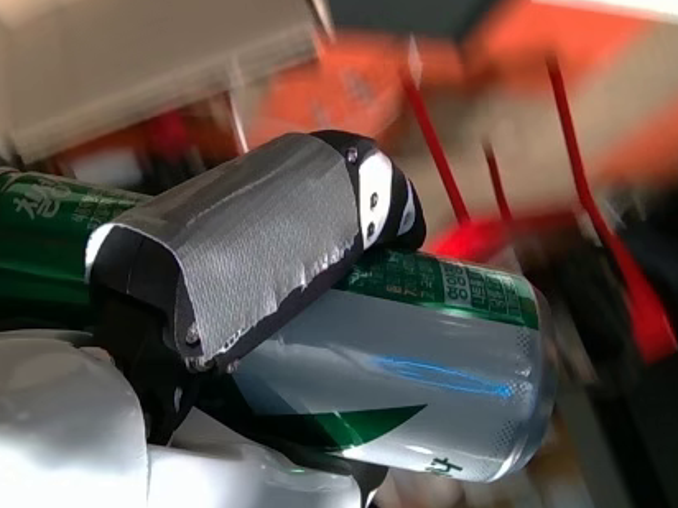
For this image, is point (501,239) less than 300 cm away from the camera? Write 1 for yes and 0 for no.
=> 1
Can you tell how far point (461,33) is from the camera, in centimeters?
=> 51.1 cm
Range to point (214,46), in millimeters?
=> 311 mm
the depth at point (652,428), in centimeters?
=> 302.5 cm
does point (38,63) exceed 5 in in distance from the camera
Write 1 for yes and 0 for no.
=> 1
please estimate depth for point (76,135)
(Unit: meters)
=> 0.337 m
